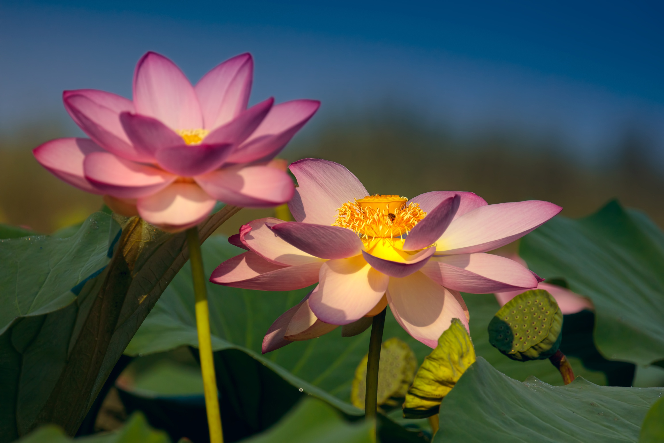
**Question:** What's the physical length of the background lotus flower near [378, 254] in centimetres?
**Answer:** Roughly 22.8 centimeters at its longest.

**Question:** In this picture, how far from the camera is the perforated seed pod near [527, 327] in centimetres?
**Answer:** I'd estimate 44.9 centimeters.

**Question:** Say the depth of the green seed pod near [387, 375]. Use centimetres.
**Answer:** I'd say 54.7 centimeters.

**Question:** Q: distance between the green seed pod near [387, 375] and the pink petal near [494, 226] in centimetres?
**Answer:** Looks like 19.5 centimeters.

